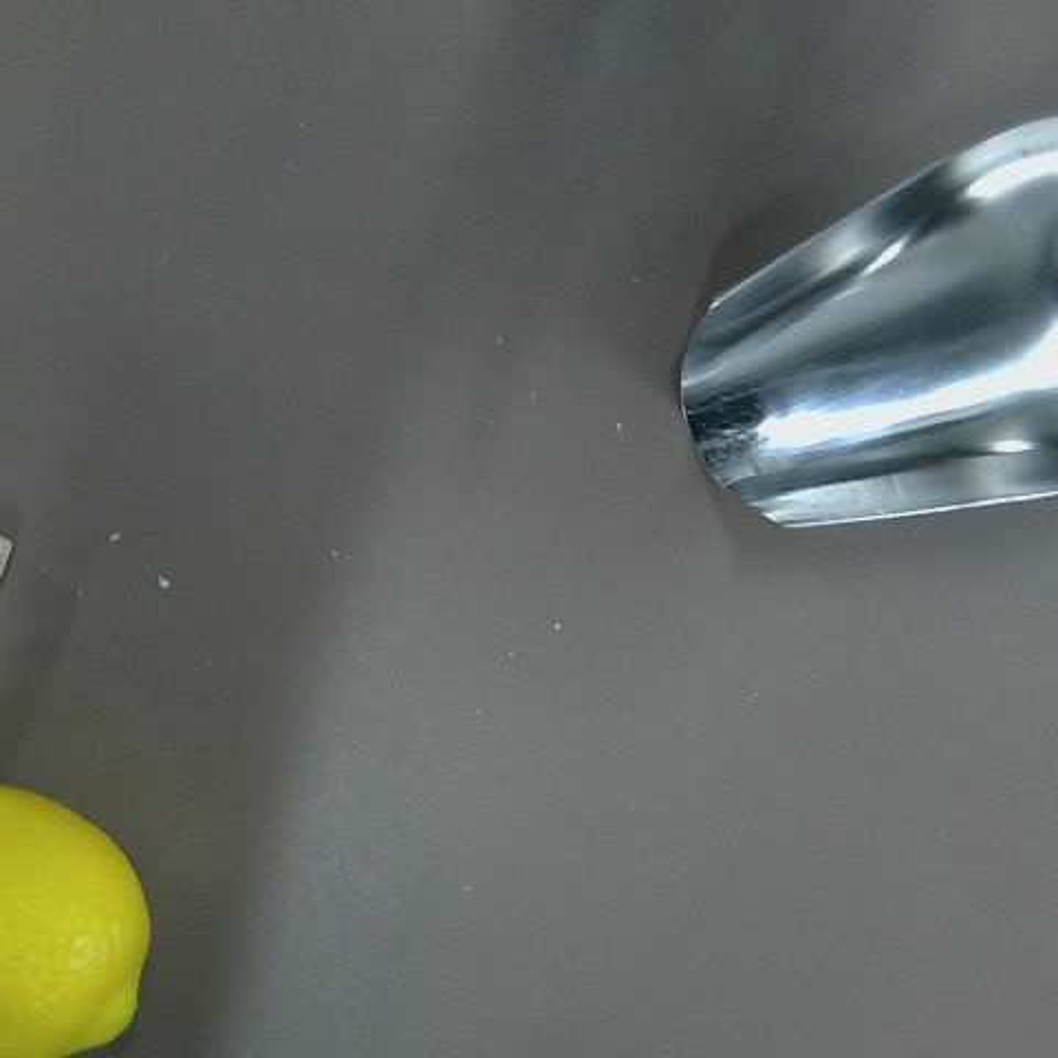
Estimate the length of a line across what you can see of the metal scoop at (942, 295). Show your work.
True size ≈ 9.2 cm
Opposite edges: (926, 169), (970, 508)
Size in pixels = √((970 - 926)² + (508 - 169)²) = 342 px
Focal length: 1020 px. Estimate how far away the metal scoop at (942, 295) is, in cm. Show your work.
Depth = focal length · true size / size in pixels = 1020 · 9.2 / 342 = 27.4 cm
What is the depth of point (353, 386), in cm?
30.1
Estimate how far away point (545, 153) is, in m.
0.296
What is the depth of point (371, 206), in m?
0.296
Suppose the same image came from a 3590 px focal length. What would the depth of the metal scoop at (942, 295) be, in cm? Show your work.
Depth = focal length · true size / size in pixels = 3590 · 9.2 / 342 = 96.6 cm
